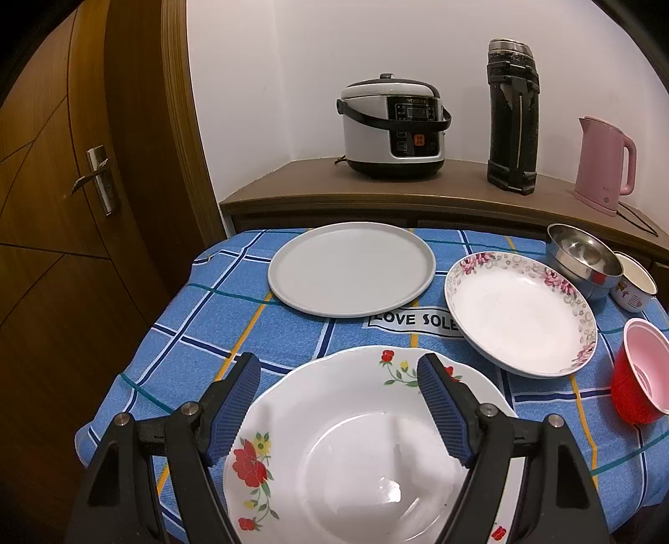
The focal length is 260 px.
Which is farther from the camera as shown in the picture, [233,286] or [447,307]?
[233,286]

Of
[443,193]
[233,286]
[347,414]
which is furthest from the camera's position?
[443,193]

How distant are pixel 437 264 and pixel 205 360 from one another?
0.921ft

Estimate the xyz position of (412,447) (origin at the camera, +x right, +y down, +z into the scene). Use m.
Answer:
(0.048, 0.102, 0.137)

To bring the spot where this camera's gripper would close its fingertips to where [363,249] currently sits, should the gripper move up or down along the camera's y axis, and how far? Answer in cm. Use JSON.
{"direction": "up", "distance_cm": 8.6}

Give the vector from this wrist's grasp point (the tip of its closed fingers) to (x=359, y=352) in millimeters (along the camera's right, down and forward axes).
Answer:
(16, 10, 45)

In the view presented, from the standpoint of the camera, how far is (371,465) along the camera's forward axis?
13.1 cm

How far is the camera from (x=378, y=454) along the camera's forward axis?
0.450ft

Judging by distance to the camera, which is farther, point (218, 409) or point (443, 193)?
point (443, 193)

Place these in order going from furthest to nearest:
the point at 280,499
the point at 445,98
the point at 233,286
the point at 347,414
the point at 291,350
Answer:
the point at 445,98, the point at 233,286, the point at 291,350, the point at 347,414, the point at 280,499

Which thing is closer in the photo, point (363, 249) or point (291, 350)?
point (291, 350)

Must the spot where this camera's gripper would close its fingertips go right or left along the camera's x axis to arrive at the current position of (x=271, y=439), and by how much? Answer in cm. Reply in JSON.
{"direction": "left", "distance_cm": 4.1}

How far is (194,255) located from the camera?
0.460 metres

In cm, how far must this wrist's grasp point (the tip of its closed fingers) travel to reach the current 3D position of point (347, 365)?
4.6

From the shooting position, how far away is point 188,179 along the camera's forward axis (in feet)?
1.204

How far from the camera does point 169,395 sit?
177mm

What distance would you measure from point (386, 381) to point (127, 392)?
9.52 inches

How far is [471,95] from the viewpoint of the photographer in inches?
20.09

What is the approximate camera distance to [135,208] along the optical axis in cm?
42.2

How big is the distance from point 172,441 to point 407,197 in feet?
1.363

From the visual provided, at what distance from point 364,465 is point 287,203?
1.374 feet

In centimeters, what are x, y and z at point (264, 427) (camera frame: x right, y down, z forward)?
(-4.5, 8.7, 13.9)

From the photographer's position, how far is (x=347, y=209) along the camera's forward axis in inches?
16.77

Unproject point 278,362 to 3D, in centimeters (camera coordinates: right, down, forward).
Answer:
(-5.0, 6.3, 20.9)

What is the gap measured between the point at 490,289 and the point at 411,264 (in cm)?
10.1

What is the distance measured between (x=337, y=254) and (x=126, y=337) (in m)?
0.519

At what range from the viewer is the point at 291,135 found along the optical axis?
28.07 inches
